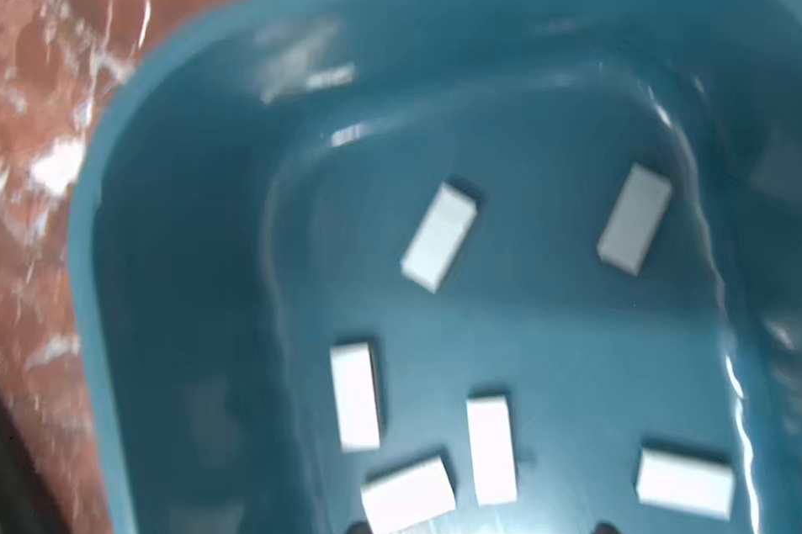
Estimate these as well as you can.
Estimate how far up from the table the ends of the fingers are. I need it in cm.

Roughly 8.6 centimetres

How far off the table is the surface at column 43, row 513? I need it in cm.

Roughly 0.0 centimetres

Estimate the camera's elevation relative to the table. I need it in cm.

Roughly 18.0 centimetres

